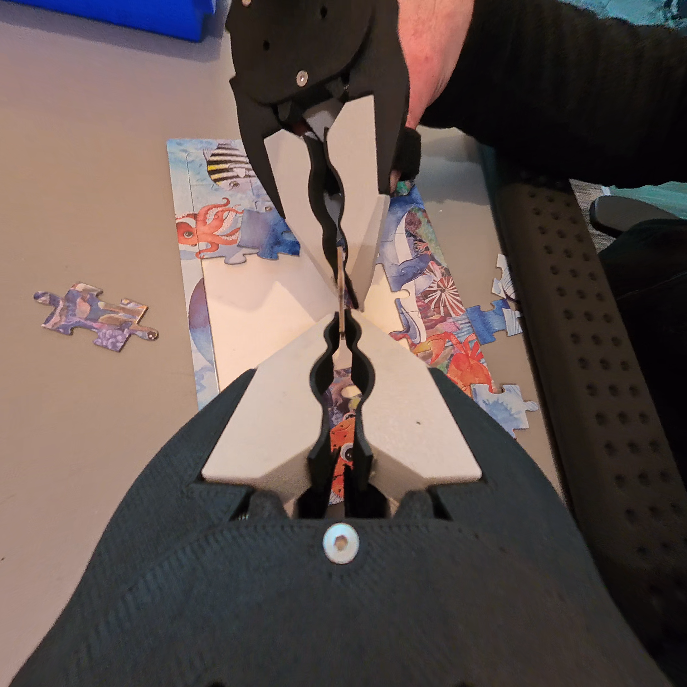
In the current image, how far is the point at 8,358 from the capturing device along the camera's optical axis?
6.61 inches

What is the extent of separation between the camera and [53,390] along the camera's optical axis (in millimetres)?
168

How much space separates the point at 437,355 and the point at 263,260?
0.15 metres

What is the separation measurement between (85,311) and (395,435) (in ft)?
0.70

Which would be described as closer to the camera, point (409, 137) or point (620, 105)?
point (409, 137)

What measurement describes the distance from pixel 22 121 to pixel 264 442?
0.33 m

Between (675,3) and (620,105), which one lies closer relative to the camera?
(620,105)

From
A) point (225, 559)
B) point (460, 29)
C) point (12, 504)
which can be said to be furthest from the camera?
point (460, 29)

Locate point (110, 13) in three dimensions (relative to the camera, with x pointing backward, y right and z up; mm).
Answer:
(-256, -207, 294)

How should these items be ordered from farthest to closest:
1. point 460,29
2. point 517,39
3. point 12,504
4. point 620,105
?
1. point 620,105
2. point 517,39
3. point 460,29
4. point 12,504

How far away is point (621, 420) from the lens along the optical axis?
22.2 cm

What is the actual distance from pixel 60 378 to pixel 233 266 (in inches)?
4.89

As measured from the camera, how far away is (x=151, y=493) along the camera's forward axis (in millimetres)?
60

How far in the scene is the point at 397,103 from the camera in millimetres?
127

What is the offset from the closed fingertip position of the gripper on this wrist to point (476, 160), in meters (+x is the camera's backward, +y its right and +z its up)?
(-0.165, 0.146, 0.186)

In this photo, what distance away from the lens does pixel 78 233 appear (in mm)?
199

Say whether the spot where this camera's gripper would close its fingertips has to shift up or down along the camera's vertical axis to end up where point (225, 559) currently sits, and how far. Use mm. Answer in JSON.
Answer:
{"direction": "down", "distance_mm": 51}

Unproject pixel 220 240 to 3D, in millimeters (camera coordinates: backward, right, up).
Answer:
(-220, -94, 78)

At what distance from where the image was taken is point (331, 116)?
0.15 meters

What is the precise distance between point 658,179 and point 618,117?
0.10m

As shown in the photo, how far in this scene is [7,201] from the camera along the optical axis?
195mm

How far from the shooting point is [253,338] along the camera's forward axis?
0.20 metres

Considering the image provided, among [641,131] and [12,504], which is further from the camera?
[641,131]

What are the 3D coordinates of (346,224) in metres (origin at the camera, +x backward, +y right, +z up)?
(-0.154, 0.001, 0.064)

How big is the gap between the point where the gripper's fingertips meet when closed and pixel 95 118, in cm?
27.0

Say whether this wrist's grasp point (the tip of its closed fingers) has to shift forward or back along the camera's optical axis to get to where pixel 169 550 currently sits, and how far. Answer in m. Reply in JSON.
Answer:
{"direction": "back", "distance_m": 0.100}

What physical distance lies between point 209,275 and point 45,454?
139mm
